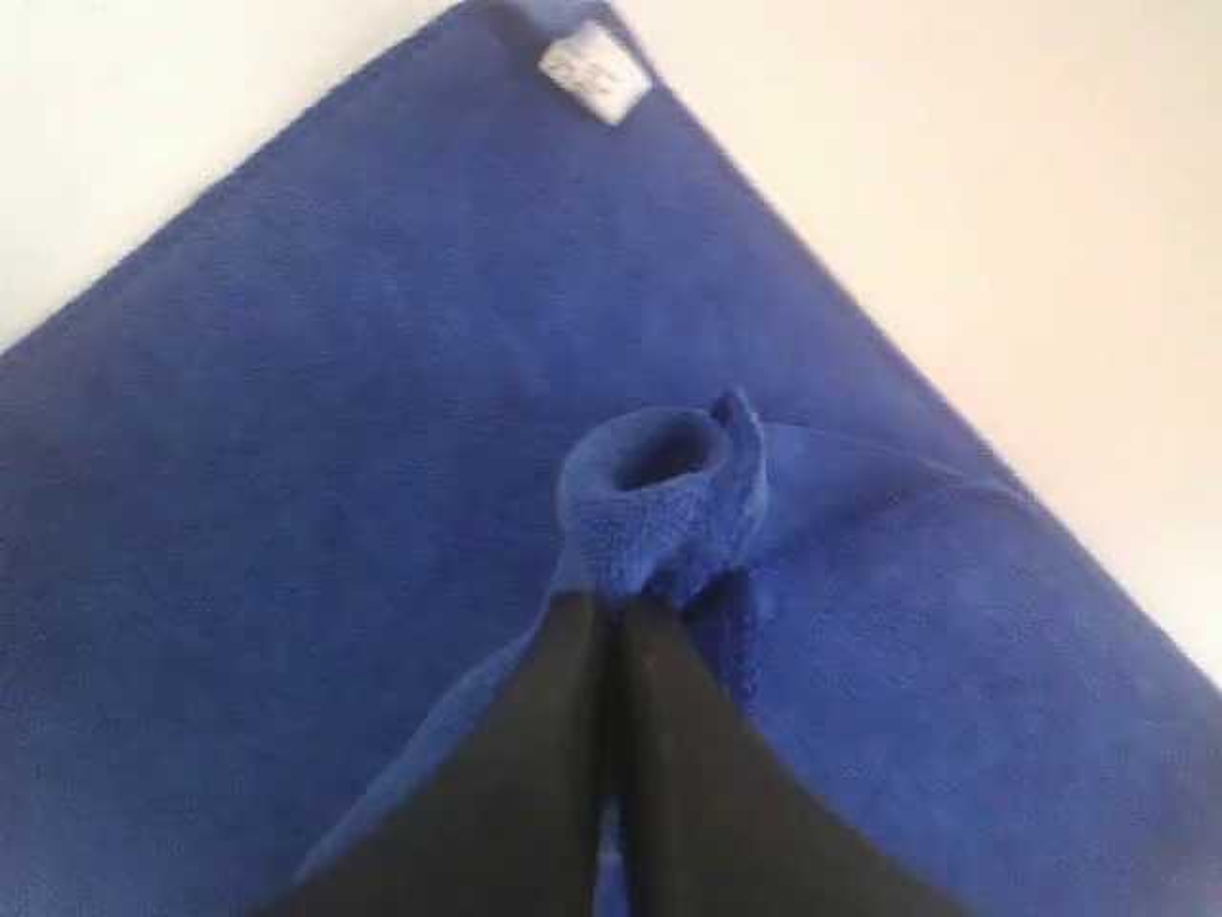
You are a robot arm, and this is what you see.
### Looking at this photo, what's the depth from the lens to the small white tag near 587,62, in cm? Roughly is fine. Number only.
25

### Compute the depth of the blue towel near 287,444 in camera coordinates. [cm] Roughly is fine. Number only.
24

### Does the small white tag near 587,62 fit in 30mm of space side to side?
Yes

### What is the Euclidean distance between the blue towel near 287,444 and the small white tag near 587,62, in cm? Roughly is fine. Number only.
13

